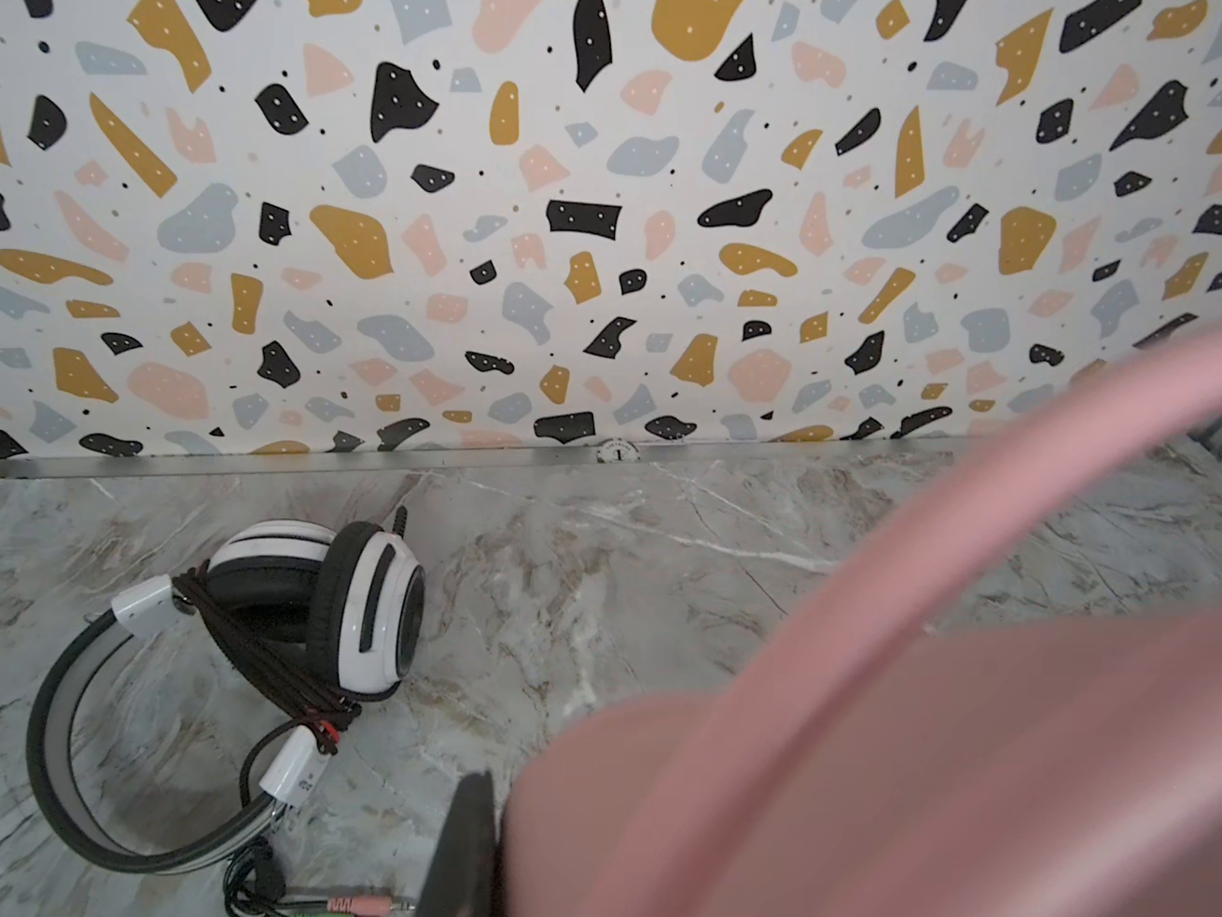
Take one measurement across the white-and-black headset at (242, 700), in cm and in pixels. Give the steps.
Physical size: about 14.4 cm
Edge pixels: (180, 576), (294, 805)
Apparent size = sqrt((294 - 180)^2 + (805 - 576)^2) = 256 px
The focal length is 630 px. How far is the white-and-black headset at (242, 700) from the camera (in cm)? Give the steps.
Distance from the camera = focal length * physical size / apparent size = 630 * 14.4 / 256 = 35.4 cm
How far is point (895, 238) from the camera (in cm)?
47.1
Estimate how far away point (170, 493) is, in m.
0.516
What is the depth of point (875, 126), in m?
0.411
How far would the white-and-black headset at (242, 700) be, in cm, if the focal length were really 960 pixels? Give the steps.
Distance from the camera = focal length * physical size / apparent size = 960 * 14.4 / 256 = 54.0 cm
